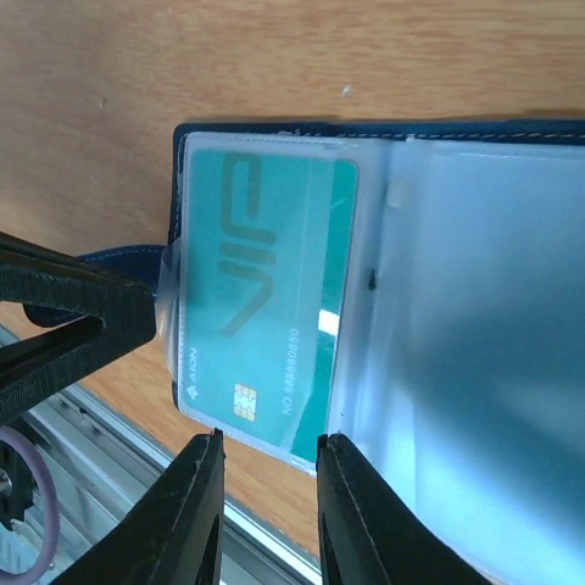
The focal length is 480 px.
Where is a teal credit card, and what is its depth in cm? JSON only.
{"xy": [266, 230], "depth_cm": 13.2}
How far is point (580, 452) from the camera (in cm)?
9.7
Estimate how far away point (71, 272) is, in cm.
12.7
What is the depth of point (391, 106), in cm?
11.8
